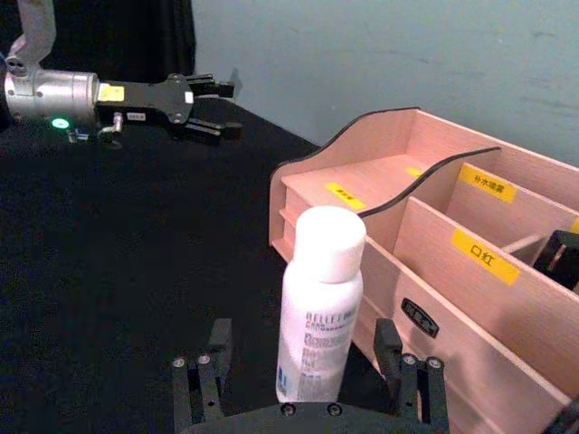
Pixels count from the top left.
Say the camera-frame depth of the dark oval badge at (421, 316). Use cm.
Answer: Approximately 22.7 cm.
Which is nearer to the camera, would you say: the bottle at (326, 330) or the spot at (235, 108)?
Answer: I'd say the bottle at (326, 330).
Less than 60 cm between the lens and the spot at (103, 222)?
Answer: yes
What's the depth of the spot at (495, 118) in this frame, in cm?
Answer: It's about 40.6 cm away.
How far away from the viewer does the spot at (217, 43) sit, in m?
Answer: The depth is 0.851 m.
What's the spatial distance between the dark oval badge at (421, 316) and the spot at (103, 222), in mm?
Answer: About 358 mm.
